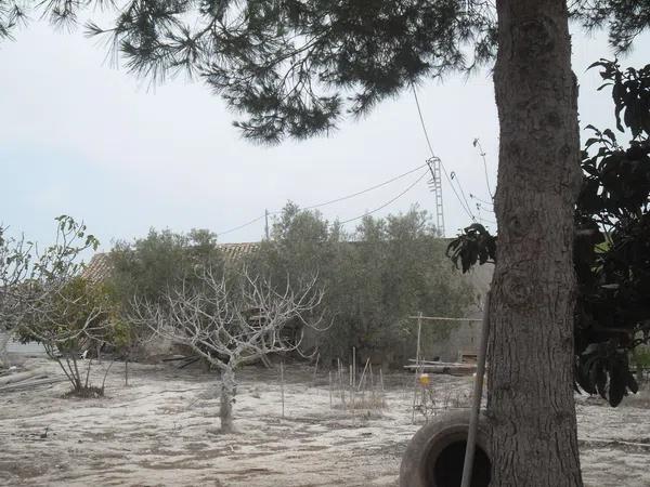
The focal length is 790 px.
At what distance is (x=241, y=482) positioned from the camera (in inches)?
297

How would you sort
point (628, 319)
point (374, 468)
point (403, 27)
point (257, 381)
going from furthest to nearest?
1. point (257, 381)
2. point (374, 468)
3. point (403, 27)
4. point (628, 319)

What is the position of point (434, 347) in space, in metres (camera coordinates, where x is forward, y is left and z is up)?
(21.67, -3.03, -2.89)

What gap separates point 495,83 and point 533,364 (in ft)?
4.31

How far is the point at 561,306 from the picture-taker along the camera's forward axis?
331 cm

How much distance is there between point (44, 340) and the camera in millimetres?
12180

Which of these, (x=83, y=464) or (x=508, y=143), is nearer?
(x=508, y=143)

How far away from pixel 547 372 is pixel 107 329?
15129 millimetres

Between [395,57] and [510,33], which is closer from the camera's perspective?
[510,33]

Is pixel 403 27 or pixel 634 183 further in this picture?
pixel 403 27

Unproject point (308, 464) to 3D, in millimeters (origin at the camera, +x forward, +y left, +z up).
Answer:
(8656, 185, -2442)

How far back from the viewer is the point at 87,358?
2392 cm

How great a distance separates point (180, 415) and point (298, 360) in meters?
9.62

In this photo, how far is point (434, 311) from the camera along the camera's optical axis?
20656mm

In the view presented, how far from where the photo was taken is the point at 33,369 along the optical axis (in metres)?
20.5

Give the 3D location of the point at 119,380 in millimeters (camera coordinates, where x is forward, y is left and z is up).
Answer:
(18859, 4931, -3291)

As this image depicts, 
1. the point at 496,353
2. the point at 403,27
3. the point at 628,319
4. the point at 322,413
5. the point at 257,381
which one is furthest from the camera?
the point at 257,381

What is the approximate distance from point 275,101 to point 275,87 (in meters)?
0.13

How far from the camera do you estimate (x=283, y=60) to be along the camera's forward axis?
6.74m

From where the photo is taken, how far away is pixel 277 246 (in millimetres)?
21828

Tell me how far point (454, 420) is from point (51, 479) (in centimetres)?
547

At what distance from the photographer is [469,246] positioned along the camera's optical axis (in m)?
4.79

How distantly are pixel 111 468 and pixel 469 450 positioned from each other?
20.1ft
